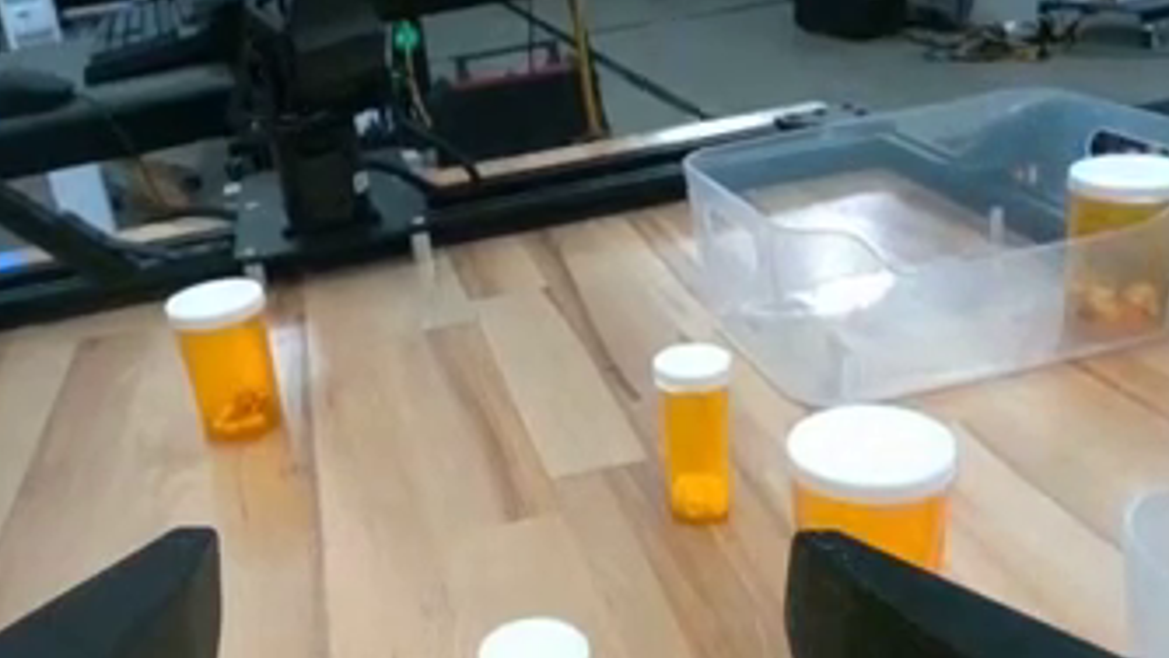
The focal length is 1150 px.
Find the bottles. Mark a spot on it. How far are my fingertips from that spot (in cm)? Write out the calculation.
Where the fingertips would meet: at (529, 572), depth ≈ 10.9 cm
Bottles: at (232, 355), depth ≈ 53.1 cm
Ahead = object depth − fingertip depth = 53.1 − 10.9 = 42.2 cm
Right of the fingertips ≈ -9.7 cm
Down from the fingertips ≈ -2.9 cm
Distance = √(ahead² + right² + down²) = √(42.2² + (-9.7)² + (-2.9)²) = 43.4 cm
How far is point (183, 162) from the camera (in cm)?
115.5
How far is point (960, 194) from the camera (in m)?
0.611
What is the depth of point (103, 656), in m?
0.077
